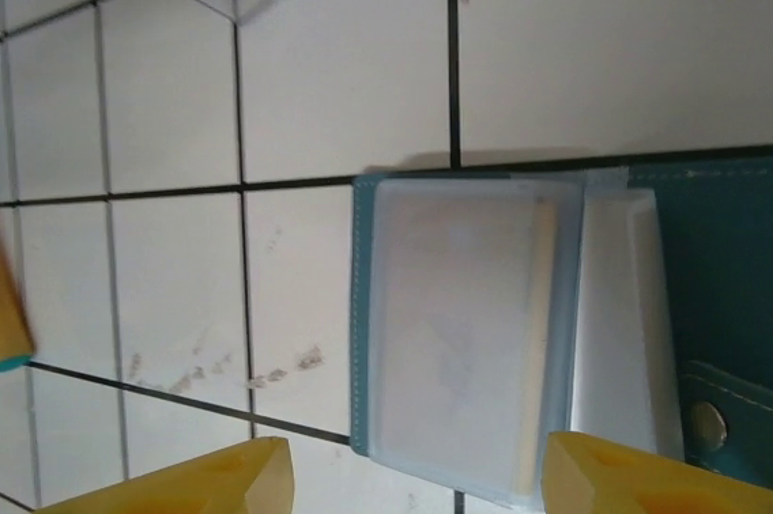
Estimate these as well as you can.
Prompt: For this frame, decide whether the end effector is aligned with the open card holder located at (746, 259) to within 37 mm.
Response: No.

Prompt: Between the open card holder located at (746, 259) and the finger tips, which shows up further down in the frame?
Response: The finger tips.

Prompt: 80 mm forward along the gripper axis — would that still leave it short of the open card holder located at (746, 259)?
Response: No.

